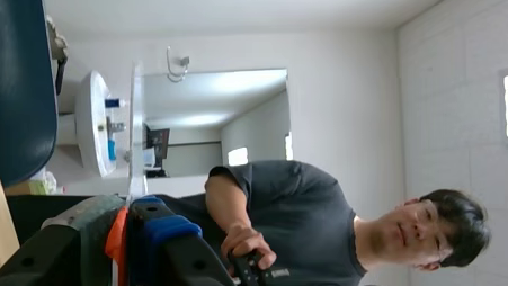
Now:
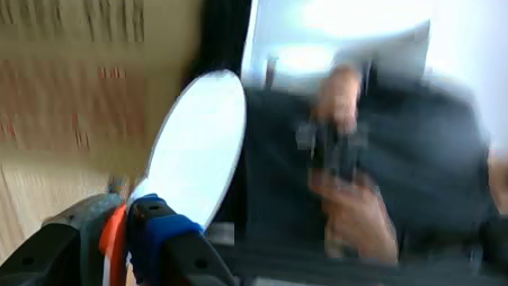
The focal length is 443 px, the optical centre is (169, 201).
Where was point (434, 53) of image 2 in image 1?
[295, 114]
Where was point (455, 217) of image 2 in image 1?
out of view
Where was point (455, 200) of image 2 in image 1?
[326, 281]
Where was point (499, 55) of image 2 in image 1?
[346, 108]
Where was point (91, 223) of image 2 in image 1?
on the gripper
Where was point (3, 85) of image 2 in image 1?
out of view
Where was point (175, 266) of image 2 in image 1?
on the gripper
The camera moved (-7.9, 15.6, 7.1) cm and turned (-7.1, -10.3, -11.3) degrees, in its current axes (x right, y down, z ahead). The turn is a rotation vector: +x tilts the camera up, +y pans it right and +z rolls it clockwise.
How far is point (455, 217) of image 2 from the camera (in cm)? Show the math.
In image 1: out of view, so can't triangulate
Depth ≈ 92.9 cm
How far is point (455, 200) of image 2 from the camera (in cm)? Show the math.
In image 1: (326, 281)
Lens distortion: too large to triangulate
Depth ≈ 93.0 cm
